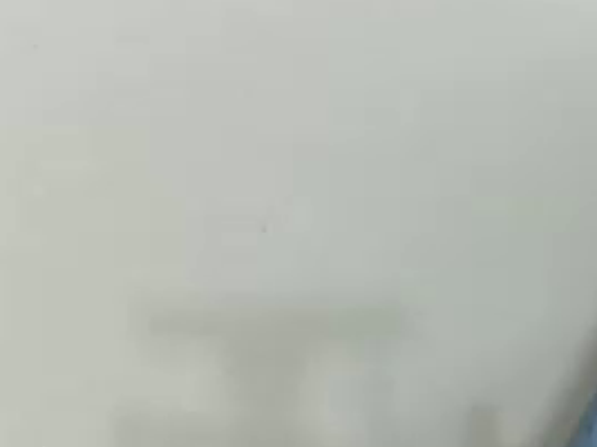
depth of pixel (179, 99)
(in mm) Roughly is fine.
258 millimetres
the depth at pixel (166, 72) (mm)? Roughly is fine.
259 millimetres
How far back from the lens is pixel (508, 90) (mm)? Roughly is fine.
264 millimetres
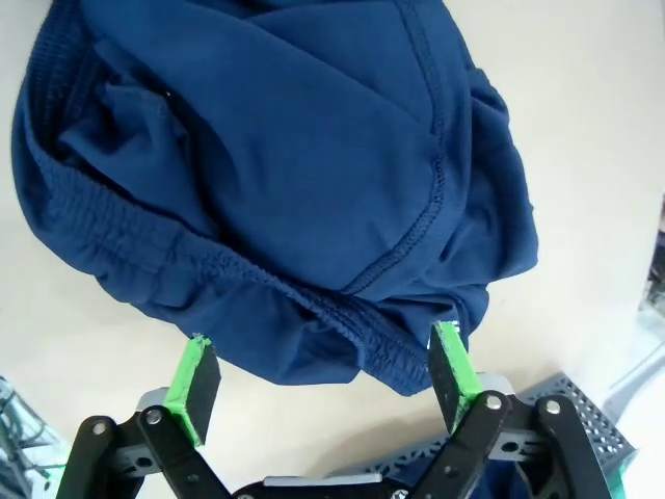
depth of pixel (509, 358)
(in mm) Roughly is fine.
297 millimetres
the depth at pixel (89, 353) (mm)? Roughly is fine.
211 millimetres
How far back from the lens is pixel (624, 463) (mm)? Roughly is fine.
216 millimetres
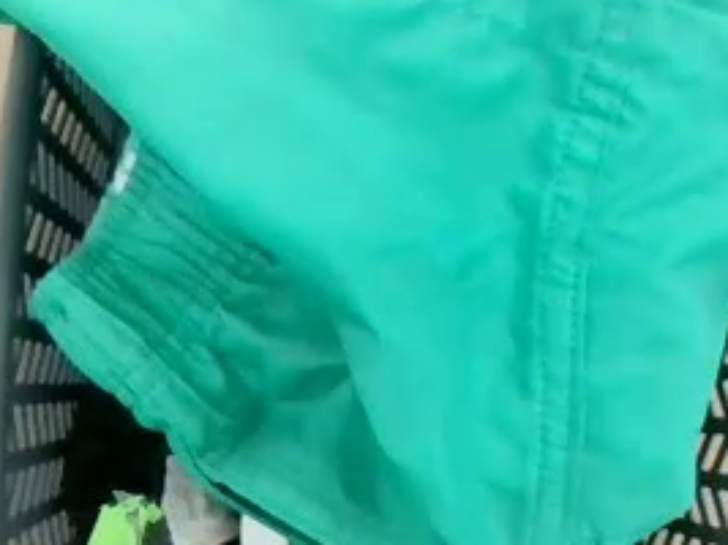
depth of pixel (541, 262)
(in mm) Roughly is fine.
229 millimetres
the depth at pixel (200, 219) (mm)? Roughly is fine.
245 millimetres
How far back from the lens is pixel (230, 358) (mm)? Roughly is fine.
240 millimetres
